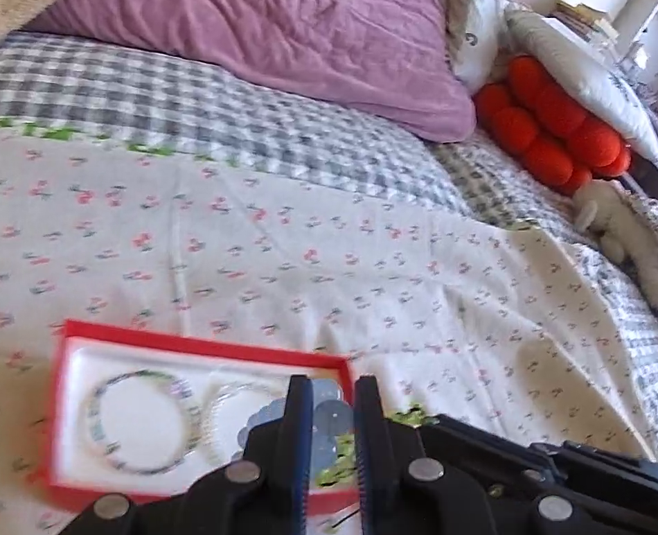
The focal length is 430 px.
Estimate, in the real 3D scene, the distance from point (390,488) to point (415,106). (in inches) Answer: 27.4
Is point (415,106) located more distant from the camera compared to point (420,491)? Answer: yes
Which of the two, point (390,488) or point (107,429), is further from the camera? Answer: point (107,429)
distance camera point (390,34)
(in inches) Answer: 25.1
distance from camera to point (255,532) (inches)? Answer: 2.5
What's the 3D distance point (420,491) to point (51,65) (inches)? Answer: 18.8
